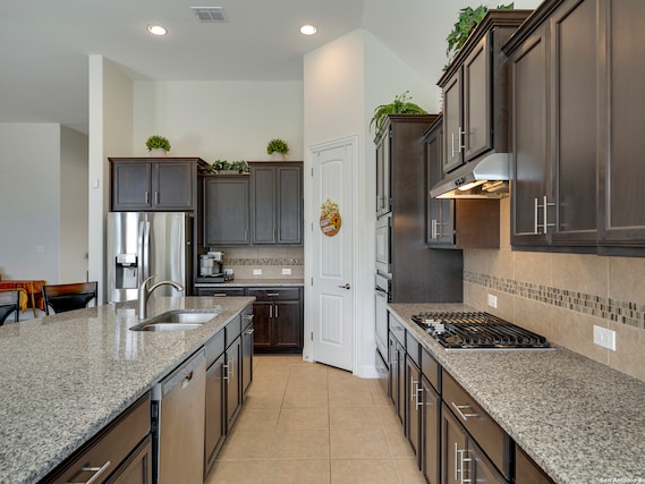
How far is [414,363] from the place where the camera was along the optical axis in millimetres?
2255

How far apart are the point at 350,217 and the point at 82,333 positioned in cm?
267

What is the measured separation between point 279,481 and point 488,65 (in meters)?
2.48

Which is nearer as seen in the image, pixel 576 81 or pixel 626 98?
pixel 626 98

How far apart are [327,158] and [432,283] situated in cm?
194

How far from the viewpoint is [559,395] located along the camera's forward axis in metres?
1.25

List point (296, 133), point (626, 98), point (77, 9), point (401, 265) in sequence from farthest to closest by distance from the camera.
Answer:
point (296, 133), point (77, 9), point (401, 265), point (626, 98)

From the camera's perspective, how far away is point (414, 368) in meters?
2.25

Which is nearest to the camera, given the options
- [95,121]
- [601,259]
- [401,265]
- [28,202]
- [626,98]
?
[626,98]

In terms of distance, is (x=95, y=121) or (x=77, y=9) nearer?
(x=77, y=9)

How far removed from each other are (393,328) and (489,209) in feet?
3.68

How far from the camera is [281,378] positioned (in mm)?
3960

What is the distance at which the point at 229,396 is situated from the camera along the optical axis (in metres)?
2.59

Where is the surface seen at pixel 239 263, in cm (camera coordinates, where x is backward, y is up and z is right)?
(-541, -30, -115)

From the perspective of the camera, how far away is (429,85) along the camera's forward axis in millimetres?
4060

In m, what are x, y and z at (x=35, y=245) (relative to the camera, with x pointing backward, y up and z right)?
(-7.41, -0.06, -5.38)

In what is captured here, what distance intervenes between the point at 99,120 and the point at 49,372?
4086mm

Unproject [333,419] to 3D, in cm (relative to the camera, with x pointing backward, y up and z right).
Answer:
(-301, -139, 9)

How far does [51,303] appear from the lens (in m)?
2.96

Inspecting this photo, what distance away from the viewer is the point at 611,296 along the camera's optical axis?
150 cm

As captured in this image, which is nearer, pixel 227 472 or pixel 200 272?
pixel 227 472

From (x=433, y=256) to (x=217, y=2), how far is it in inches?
122

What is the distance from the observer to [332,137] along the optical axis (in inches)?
167
